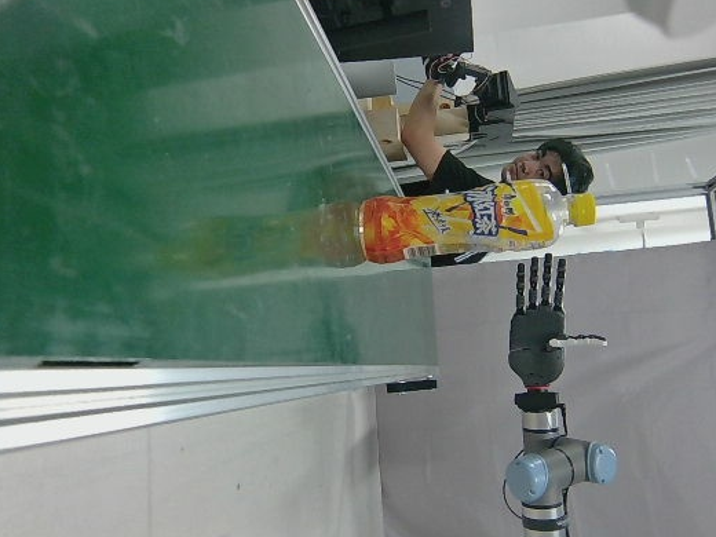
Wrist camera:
- depth order the spot at 492,123 vs the spot at 138,44 - farther: spot at 492,123
- the spot at 229,44 depth from viewpoint (m): 0.3
- shallower of the spot at 614,445 and the spot at 304,196: spot at 304,196
- depth of the spot at 415,468 (m): 1.6
- true distance the spot at 138,44 to the spot at 229,44 (m): 0.1
